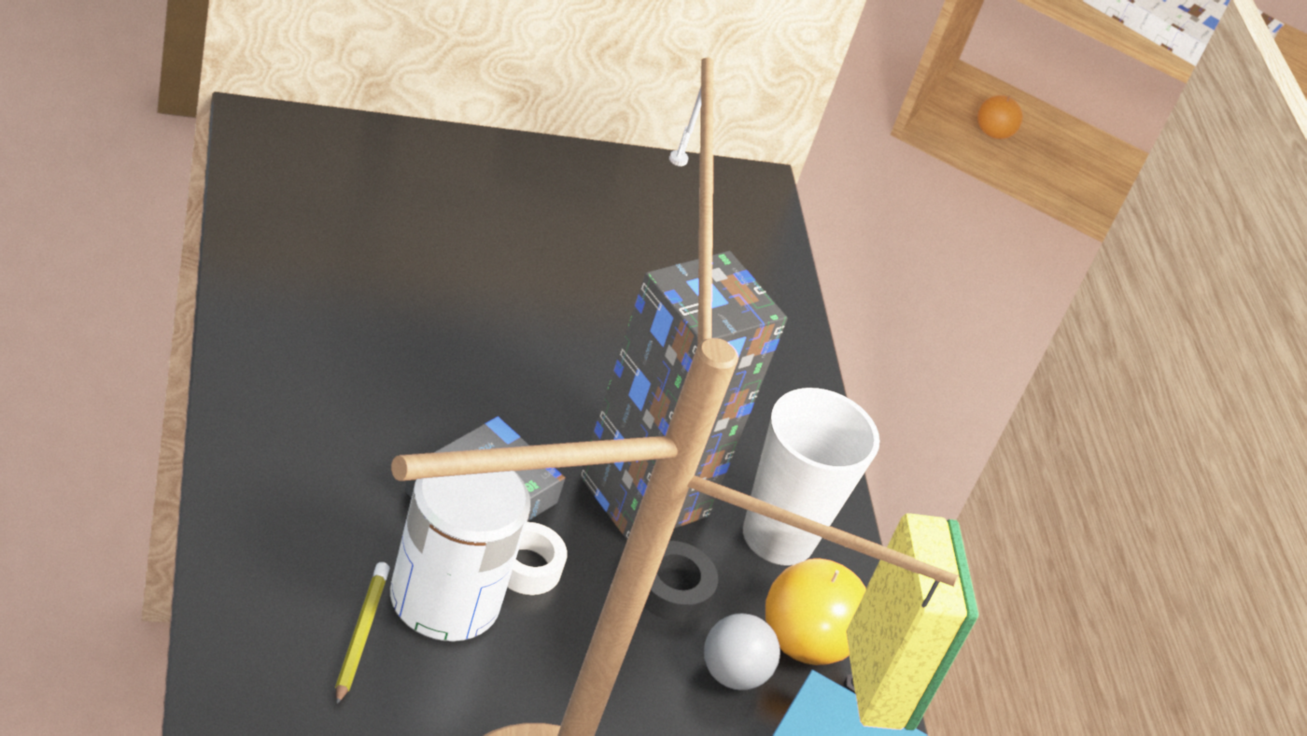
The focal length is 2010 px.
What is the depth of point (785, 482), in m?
1.38
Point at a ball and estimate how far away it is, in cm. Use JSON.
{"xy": [741, 651], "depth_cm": 131.6}
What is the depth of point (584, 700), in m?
1.14
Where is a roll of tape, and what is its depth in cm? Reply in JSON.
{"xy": [549, 551], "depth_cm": 138.3}
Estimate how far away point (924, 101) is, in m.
3.16
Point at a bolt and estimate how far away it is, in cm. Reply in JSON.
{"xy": [680, 154], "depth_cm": 108.7}
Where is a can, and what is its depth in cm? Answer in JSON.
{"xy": [458, 553], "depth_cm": 125.4}
